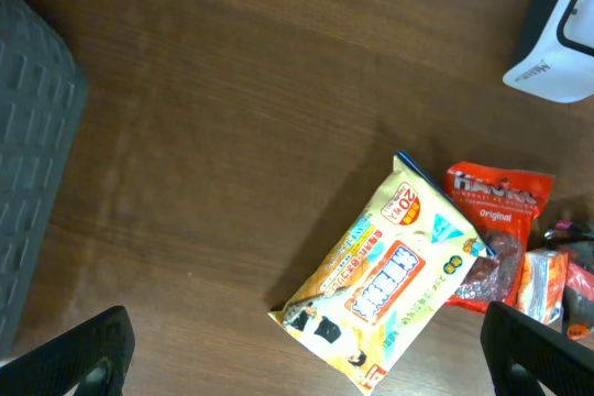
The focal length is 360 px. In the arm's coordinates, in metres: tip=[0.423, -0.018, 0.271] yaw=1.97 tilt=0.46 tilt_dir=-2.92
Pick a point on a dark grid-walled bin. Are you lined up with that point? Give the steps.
Dark grid-walled bin: at (21, 86)
Spot straight below the gripper: (285, 228)
Offset right in the picture ≈ -0.182 m
Offset up in the picture ≈ 0.105 m
Picture right, in the arm's axes = (cos(yaw), sin(yaw)) = (cos(1.97), sin(1.97)) = (-0.389, 0.921)
Picture up, in the arm's axes = (-sin(yaw), cos(yaw)) = (-0.921, -0.389)
Move = offset right · picture right + offset up · picture up = -0.182 · (-0.389, 0.921) + 0.105 · (-0.921, -0.389) = (-0.026, -0.208) m
New position = tip + move = (0.423, -0.018) + (-0.026, -0.208) = (0.397, -0.226) m
Distance to move = √((-0.026)² + (-0.208)²) = 0.210 m
Lined up (within 0.02 m)? 0.210 ≥ 0.02, so no
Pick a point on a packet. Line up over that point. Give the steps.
Packet: at (361, 308)
Spot straight below the gripper: (285, 228)
Offset right in the picture ≈ 0.074 m
Offset up in the picture ≈ -0.074 m
Picture right, in the arm's axes = (cos(yaw), sin(yaw)) = (cos(1.97), sin(1.97)) = (-0.389, 0.921)
Picture up, in the arm's axes = (-sin(yaw), cos(yaw)) = (-0.921, -0.389)
Move = offset right · picture right + offset up · picture up = 0.074 · (-0.389, 0.921) + (-0.074) · (-0.921, -0.389) = (0.039, 0.097) m
New position = tip + move = (0.423, -0.018) + (0.039, 0.097) = (0.462, 0.079) m
Distance to move = √(0.039² + 0.097²) = 0.105 m
Lined up before moving (within 0.02 m)? 0.105 ≥ 0.02, so no
